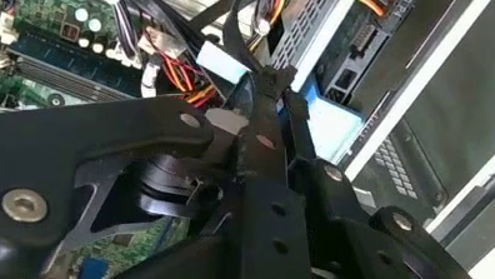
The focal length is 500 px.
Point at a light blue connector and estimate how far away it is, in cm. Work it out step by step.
Pixel: (218, 64)
Edges: (200, 50), (240, 77)
Size in the image = sqrt((240 - 200)^2 + (77 - 50)^2) = 48 px
Actual size: about 1.5 cm
Distance from the camera = focal length * actual size / size in the image = 500 * 1.5 / 48 = 15.6 cm
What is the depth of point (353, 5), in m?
0.186
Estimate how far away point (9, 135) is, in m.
0.081
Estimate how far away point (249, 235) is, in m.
0.081
